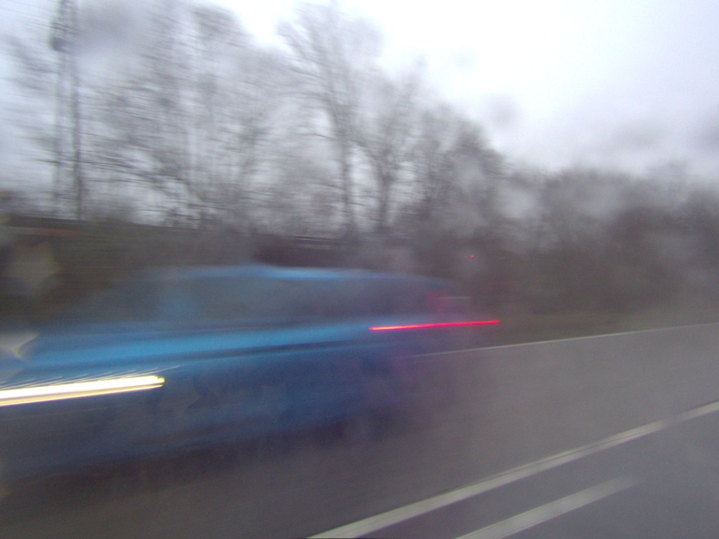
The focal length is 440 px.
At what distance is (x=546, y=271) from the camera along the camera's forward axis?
18.1 meters

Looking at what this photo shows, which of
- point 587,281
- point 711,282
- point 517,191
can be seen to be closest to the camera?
point 587,281

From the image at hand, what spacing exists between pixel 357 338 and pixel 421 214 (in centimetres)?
1932

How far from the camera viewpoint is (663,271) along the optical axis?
26766 mm

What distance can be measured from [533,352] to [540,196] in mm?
16830

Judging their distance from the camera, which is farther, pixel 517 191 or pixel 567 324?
pixel 517 191

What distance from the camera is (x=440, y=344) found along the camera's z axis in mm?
4336

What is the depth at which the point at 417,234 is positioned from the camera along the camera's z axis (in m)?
21.6

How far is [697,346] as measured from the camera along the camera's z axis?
31.3 feet

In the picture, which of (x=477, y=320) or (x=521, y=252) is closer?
(x=477, y=320)

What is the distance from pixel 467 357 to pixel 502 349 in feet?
1.63

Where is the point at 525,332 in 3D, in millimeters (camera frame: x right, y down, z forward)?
(4102, 1508, 11095)

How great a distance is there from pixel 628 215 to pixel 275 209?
62.2 ft

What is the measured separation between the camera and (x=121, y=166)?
2042 cm

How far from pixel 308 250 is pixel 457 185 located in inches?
415

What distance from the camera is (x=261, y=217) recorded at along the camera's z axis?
13022 mm

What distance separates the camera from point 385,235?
18.1 m

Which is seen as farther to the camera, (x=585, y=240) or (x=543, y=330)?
(x=585, y=240)

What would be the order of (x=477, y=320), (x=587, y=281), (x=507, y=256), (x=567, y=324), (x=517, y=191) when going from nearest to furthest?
(x=477, y=320) → (x=567, y=324) → (x=507, y=256) → (x=587, y=281) → (x=517, y=191)

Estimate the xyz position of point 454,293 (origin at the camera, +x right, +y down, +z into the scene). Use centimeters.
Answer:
(98, 23, 460)

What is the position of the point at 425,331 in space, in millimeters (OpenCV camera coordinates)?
(627, 568, 4245)

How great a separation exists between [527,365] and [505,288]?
11.0 metres

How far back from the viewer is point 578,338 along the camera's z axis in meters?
10.5
